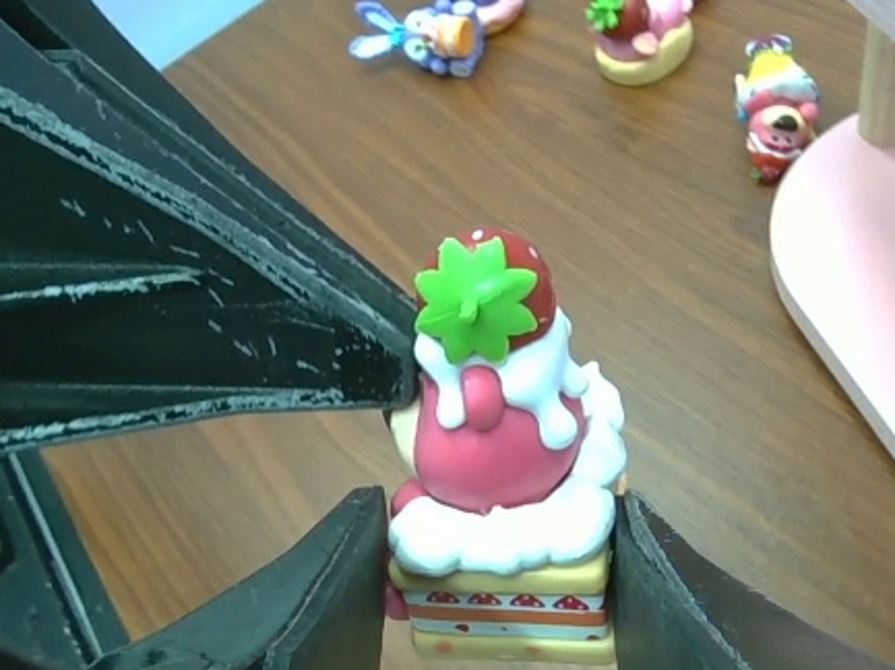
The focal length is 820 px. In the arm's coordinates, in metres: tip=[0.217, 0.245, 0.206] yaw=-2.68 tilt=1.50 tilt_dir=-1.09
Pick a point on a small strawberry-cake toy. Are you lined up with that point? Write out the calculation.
Small strawberry-cake toy: at (501, 460)
Going straight down, the gripper lands at: (498, 507)
Offset right in the picture ≈ 0.008 m
Offset up in the picture ≈ -0.007 m, ignoring height (the point only appears above the landing spot because of the viewpoint)
Picture right, in the arm's axes = (cos(yaw), sin(yaw)) = (cos(-2.68), sin(-2.68)) = (-0.895, -0.445)
Picture up, in the arm's axes = (-sin(yaw), cos(yaw)) = (0.445, -0.895)
Move = offset right · picture right + offset up · picture up = 0.008 · (-0.895, -0.445) + (-0.007) · (0.445, -0.895) = (-0.010, 0.003) m
Goal = tip + move = (0.217, 0.245) + (-0.010, 0.003) = (0.207, 0.248) m
Distance to move = √((-0.010)² + 0.003²) = 0.010 m
Lined up (within 0.02 m)? 0.010 < 0.02, so yes
